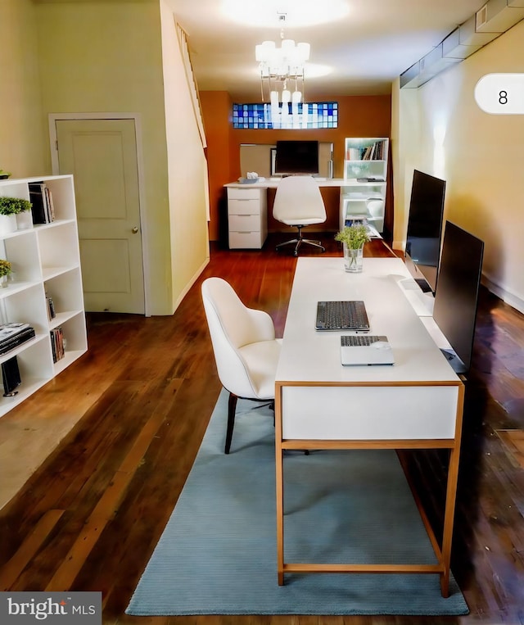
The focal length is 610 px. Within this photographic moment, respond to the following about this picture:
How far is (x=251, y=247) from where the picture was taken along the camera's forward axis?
8.80 m

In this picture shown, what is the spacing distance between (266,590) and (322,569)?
0.65ft

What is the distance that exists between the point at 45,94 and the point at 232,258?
3.59m

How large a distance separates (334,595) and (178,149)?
4.52 m

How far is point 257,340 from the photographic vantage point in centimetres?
323

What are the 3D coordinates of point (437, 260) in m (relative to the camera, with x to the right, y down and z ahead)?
(0.92, -0.27, 3.18)

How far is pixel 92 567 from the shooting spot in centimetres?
214

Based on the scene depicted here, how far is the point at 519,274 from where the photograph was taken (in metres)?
5.45

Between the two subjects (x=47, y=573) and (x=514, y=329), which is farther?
(x=514, y=329)

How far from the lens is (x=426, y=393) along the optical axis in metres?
1.90

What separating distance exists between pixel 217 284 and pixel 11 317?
1.64 m

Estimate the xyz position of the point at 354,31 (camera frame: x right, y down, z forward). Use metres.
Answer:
(0.86, -2.64, 5.69)

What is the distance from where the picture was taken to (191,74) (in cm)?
618

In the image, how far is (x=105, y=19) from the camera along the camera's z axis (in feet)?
16.2

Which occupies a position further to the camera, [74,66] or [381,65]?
[381,65]

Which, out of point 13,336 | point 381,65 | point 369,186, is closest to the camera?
point 13,336

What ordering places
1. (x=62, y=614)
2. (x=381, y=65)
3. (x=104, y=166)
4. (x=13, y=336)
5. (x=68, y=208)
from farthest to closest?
(x=381, y=65)
(x=104, y=166)
(x=68, y=208)
(x=13, y=336)
(x=62, y=614)

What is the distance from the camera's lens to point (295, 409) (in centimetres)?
192

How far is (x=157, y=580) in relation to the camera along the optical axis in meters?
2.08

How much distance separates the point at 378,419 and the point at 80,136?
164 inches

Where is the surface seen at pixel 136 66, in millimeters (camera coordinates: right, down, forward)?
(-1037, -2027, 5000)

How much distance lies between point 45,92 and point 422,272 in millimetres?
3530
